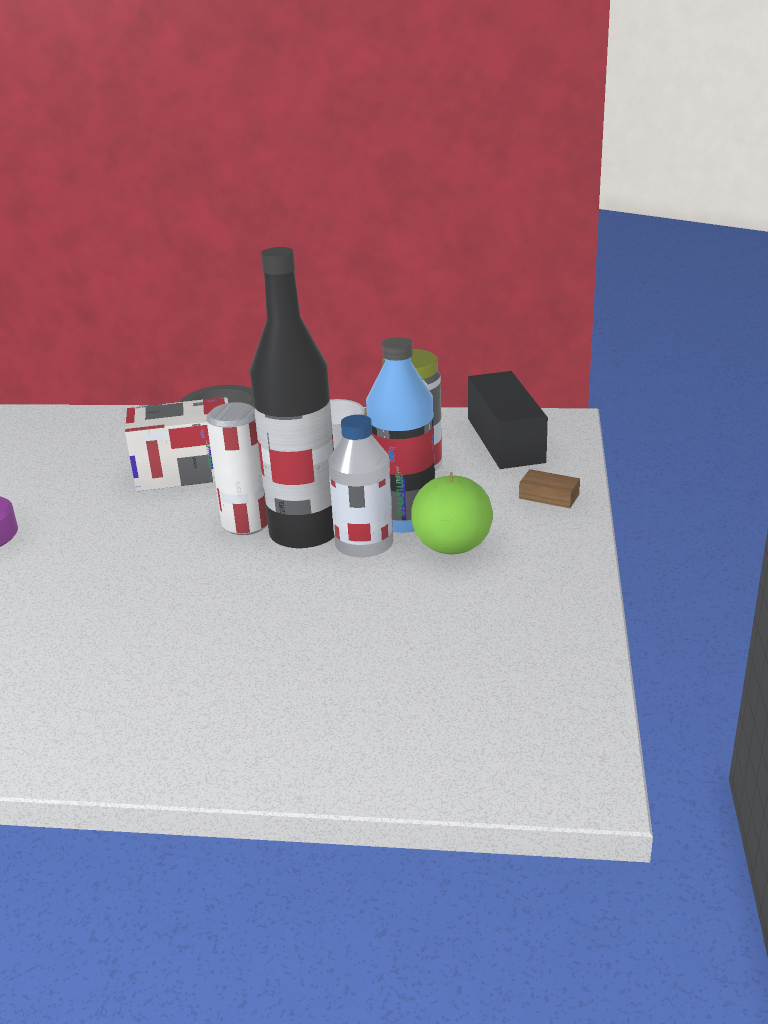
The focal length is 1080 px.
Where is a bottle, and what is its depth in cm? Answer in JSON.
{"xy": [360, 491], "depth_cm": 105.7}
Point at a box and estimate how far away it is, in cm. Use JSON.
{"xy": [507, 420], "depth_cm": 121.8}
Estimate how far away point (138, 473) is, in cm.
122.7
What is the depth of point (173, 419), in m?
1.221
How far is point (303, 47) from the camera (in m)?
1.524
